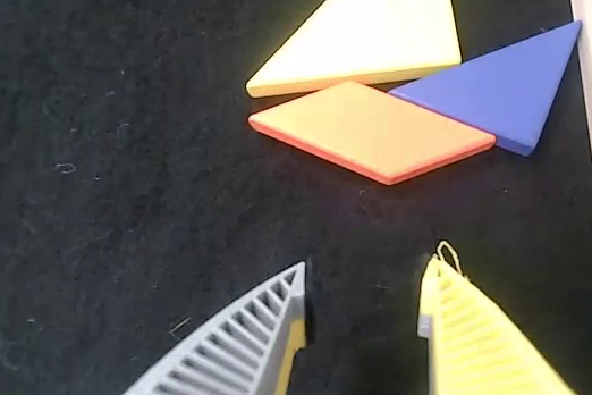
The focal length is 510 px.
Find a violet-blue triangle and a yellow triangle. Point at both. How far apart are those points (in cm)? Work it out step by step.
Violet-blue triangle: pixel (502, 87), depth: about 15.9 cm
Yellow triangle: pixel (373, 26), depth: about 16.7 cm
Gap across the image: about 4.5 cm
Depth gap = 16.7 - 15.9 = 0.8 cm
Total distance = sqrt(gap across the image^2 + depth gap^2) = sqrt(4.5^2 + 0.8^2) = 4.6 cm
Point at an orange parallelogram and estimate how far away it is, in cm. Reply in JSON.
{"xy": [369, 129], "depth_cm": 15.6}
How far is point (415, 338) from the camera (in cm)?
14.4
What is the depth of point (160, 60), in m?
0.175
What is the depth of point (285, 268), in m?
0.152
